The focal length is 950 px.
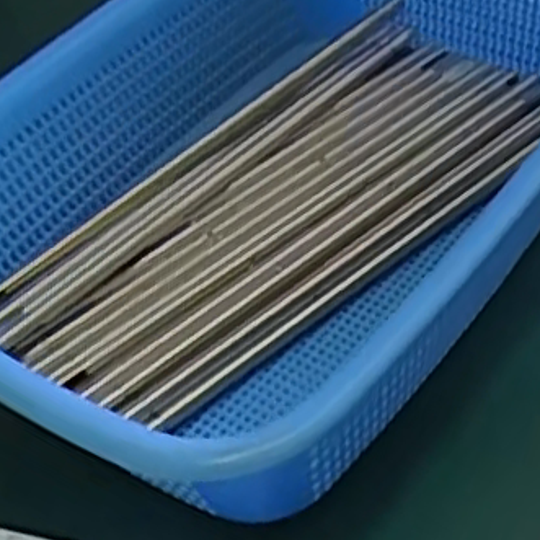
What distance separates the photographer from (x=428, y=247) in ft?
1.239

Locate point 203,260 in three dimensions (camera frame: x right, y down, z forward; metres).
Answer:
(-0.026, -0.004, 0.381)

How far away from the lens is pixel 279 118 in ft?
1.395

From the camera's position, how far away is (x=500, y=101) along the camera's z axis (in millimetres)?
413

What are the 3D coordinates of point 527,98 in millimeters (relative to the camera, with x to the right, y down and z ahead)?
(113, -76, 412)

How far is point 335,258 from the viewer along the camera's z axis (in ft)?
1.249

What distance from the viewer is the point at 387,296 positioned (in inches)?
14.52

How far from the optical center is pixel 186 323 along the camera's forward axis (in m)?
0.366

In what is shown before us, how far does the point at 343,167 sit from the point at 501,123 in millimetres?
71

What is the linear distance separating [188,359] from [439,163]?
0.441ft

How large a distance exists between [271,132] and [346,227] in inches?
2.46

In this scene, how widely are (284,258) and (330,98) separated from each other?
3.81 inches

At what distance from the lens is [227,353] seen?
360 millimetres

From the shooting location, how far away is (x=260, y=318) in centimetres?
36.8

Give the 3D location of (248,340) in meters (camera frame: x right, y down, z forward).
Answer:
(-0.008, 0.027, 0.363)

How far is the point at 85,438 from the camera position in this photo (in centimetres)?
26.9

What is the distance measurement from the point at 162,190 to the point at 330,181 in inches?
2.76

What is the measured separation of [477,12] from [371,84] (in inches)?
2.30
